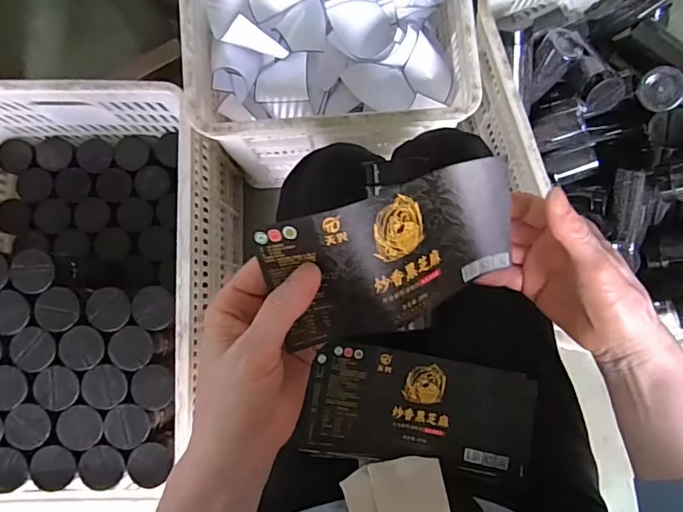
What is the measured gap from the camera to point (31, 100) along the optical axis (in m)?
0.757

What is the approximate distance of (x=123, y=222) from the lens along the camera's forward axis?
2.922 feet

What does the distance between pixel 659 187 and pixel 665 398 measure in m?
0.533

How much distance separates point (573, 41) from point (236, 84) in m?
0.537

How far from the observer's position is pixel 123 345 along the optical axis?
73.0 cm

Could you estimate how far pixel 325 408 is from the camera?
43.8 centimetres

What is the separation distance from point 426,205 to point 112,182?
745 mm

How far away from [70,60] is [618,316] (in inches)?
46.76

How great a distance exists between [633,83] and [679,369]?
0.600 meters

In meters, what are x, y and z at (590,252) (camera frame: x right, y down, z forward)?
(0.163, -0.003, 0.309)

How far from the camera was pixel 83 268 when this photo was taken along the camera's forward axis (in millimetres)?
887

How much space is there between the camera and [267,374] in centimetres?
27.7

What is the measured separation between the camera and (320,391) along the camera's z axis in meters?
0.438

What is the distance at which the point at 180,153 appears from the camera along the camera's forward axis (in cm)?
71.7

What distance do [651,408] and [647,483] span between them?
0.235 ft

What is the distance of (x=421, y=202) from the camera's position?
0.301m

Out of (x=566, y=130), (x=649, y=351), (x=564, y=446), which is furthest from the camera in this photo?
(x=566, y=130)

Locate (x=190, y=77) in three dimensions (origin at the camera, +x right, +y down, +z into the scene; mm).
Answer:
(-211, -252, 708)

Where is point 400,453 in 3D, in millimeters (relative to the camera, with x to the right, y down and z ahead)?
(53, 177, 435)

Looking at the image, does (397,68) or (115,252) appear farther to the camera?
(115,252)

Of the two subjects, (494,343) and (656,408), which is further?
(494,343)

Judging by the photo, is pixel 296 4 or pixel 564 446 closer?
pixel 564 446

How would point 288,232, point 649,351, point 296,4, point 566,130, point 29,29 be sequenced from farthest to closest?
1. point 29,29
2. point 566,130
3. point 296,4
4. point 649,351
5. point 288,232
